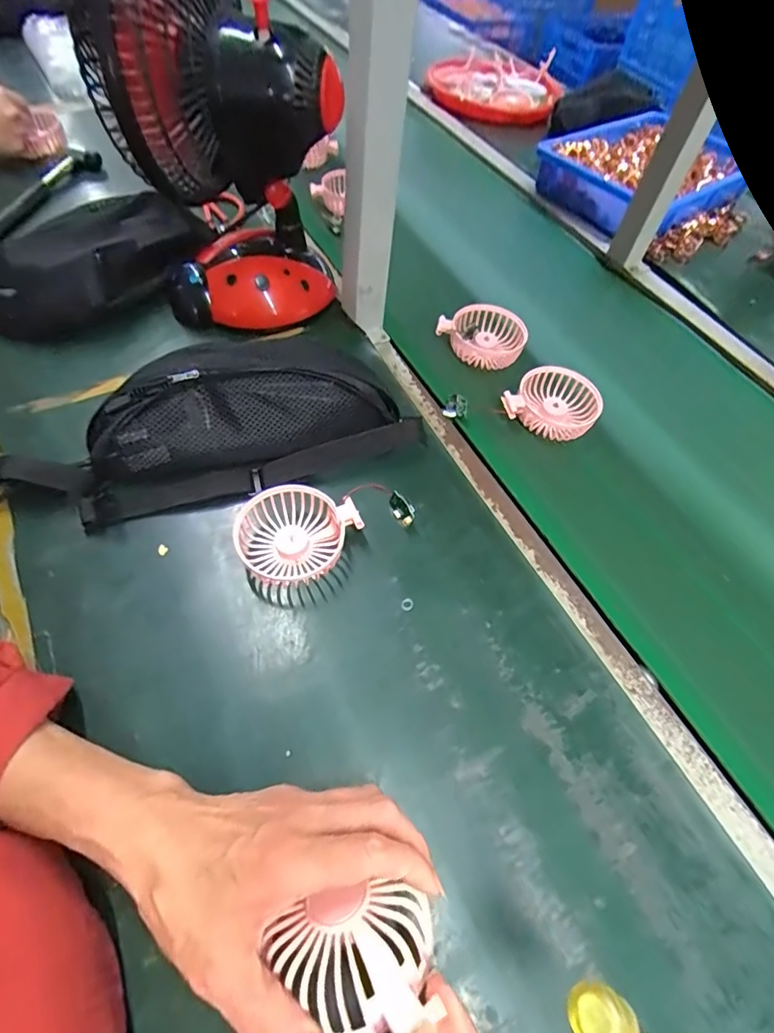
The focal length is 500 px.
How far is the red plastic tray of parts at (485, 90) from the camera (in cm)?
102.3
